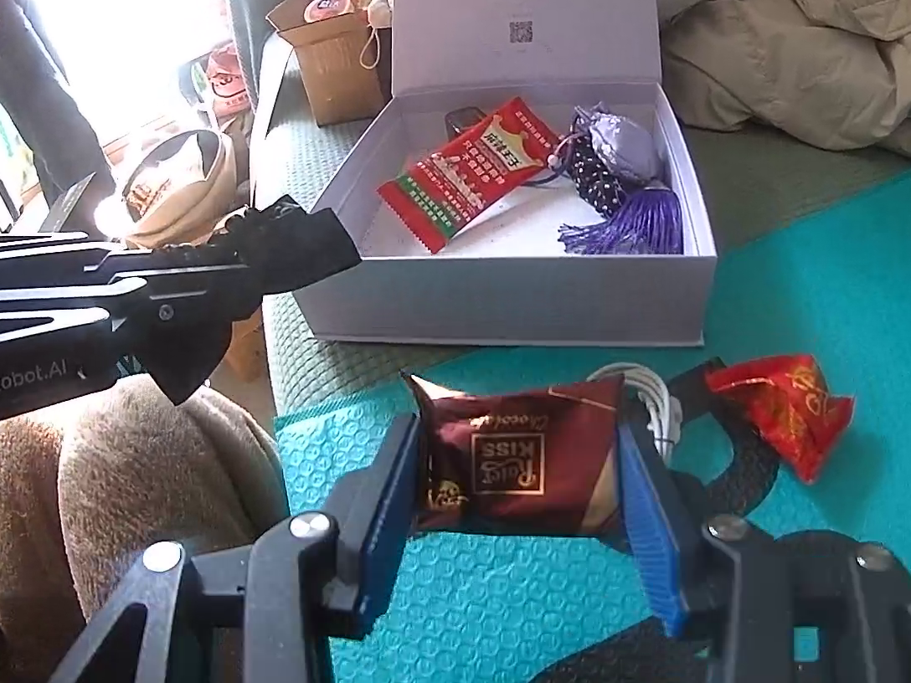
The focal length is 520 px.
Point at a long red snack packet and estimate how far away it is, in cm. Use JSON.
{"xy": [507, 148], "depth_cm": 36.1}
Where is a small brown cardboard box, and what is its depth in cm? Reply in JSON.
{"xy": [335, 49], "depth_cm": 44.6}
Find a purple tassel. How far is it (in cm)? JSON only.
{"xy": [646, 228], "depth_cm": 30.5}
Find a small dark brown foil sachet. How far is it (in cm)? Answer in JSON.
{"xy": [521, 462], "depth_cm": 11.2}
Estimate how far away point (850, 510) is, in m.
0.181
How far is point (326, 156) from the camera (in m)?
0.460
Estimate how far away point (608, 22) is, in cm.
37.2
